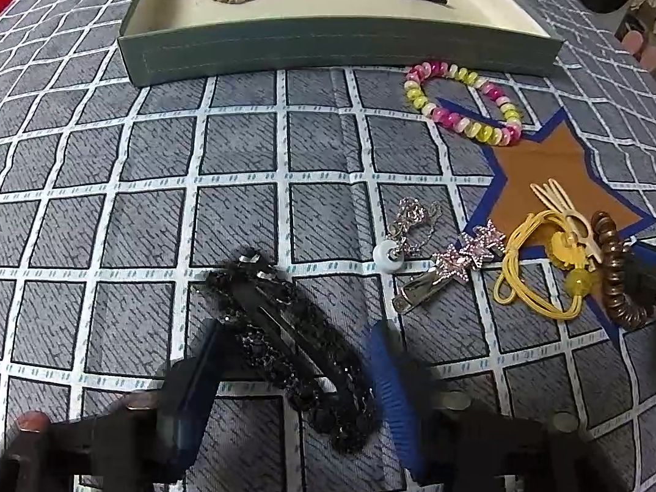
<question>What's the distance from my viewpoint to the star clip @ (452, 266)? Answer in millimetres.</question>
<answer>135 mm</answer>
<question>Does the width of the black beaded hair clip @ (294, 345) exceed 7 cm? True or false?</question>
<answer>False</answer>
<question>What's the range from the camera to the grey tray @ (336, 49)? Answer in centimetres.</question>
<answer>19.5 cm</answer>
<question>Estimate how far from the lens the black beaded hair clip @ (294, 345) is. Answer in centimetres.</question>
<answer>12.1 cm</answer>
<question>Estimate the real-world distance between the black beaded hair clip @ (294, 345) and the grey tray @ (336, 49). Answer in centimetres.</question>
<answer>16.1 cm</answer>
